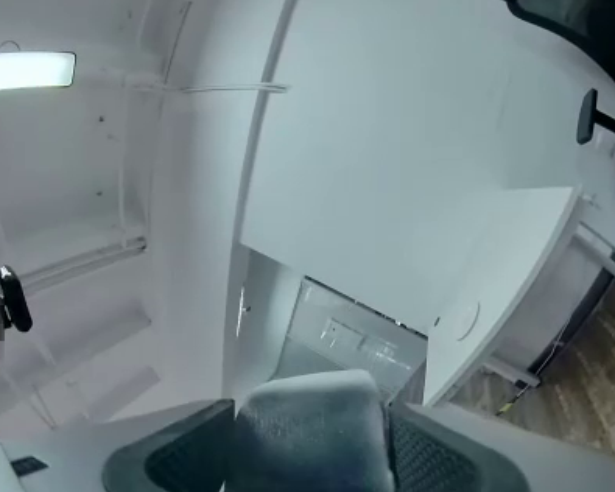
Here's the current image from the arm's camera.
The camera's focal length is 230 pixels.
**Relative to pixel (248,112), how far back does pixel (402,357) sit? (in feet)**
7.7ft.

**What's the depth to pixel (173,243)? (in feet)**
7.1ft.

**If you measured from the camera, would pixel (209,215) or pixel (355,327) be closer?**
Pixel (209,215).

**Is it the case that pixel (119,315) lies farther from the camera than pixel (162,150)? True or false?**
True.

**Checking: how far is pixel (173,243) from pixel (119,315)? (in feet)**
5.3ft.

